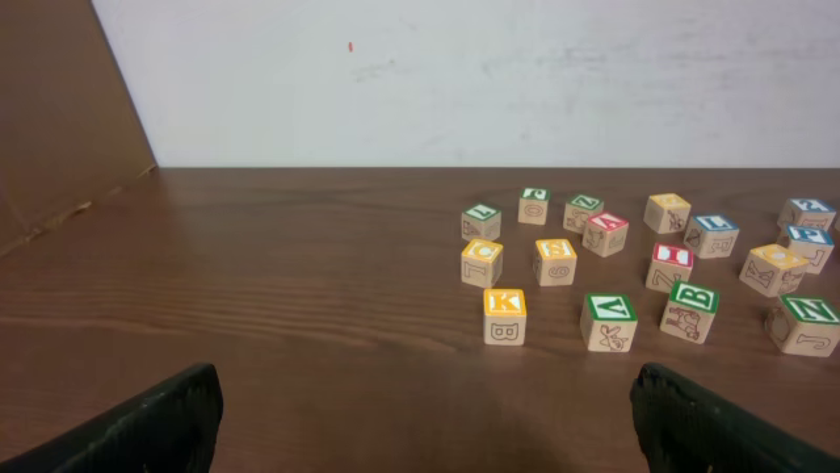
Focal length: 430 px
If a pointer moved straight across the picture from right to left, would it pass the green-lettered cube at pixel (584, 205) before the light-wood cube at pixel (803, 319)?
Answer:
No.
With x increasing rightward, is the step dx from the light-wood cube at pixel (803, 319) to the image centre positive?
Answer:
No.
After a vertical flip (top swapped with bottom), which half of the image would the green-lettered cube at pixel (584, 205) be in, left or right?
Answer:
Right.
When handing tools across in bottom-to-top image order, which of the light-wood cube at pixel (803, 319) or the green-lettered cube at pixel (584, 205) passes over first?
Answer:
The light-wood cube.
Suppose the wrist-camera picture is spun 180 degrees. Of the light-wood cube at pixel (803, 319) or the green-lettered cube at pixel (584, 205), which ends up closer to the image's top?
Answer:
The light-wood cube.
